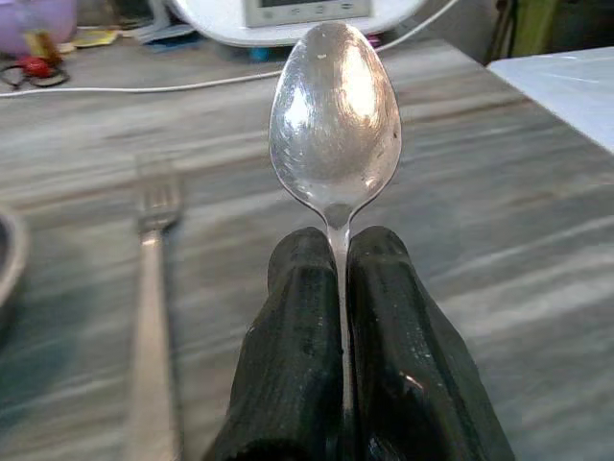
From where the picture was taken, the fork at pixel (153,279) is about 17 centimetres away.
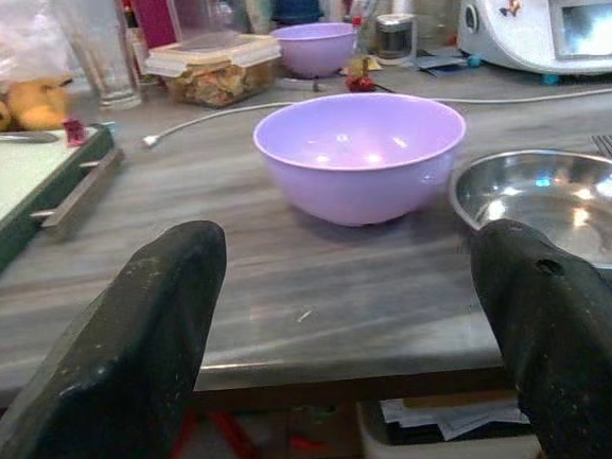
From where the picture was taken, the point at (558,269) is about 7 centimetres away.
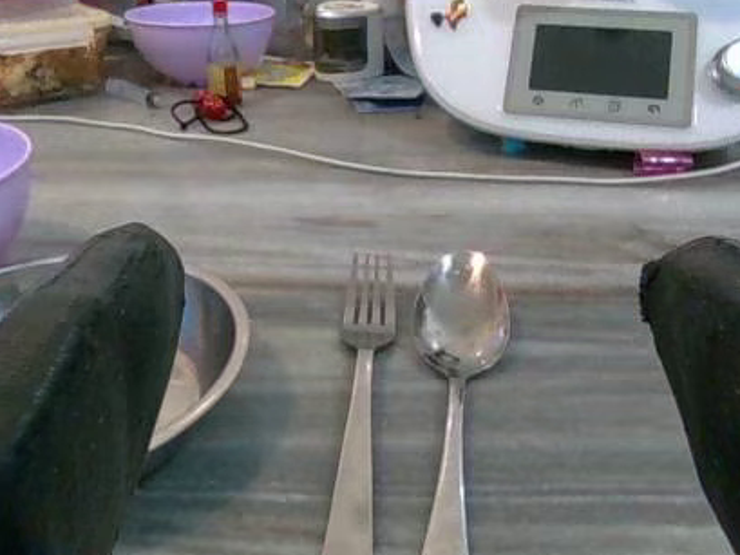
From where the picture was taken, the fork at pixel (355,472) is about 25 centimetres away.
